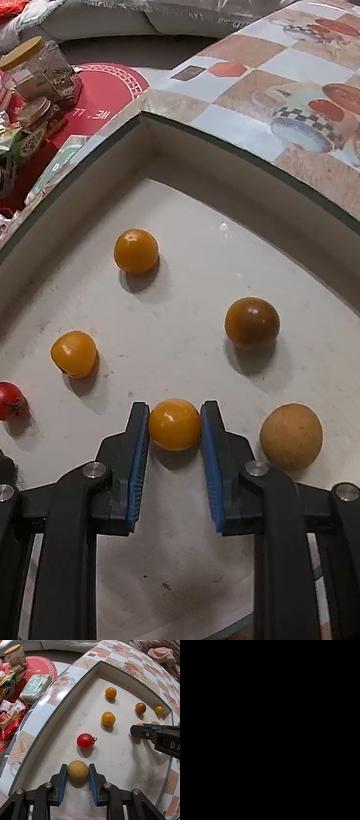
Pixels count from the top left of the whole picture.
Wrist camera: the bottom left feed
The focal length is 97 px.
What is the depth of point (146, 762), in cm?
13.9
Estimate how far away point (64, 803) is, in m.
0.116
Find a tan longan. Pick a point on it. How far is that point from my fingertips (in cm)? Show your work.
Where the fingertips would meet: at (78, 766), depth ≈ 13.1 cm
Tan longan: at (77, 770), depth ≈ 10.7 cm
Ahead = object depth - fingertip depth = 10.7 - 13.1 = -2.4 cm
Right of the fingertips ≈ 0.0 cm
Down from the fingertips ≈ -0.1 cm
Straight-line distance = √(ahead² + right² + down²) = √((-2.4)² + 0.0² + (-0.1)²) = 2.4 cm
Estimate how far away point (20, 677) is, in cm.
30.7
